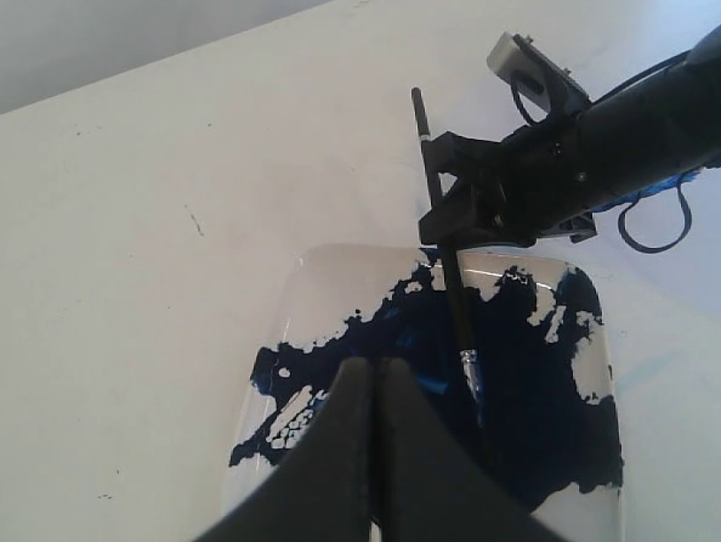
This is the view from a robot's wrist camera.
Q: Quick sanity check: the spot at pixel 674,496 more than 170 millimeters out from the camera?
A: yes
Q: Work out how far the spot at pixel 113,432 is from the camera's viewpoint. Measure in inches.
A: 16.6 inches
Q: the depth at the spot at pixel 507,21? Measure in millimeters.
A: 678 millimeters
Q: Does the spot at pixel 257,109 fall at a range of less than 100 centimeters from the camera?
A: yes
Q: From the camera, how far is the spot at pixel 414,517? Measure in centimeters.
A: 6.8 centimeters
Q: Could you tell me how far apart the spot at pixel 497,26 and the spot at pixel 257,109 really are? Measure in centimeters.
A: 29.2 centimeters
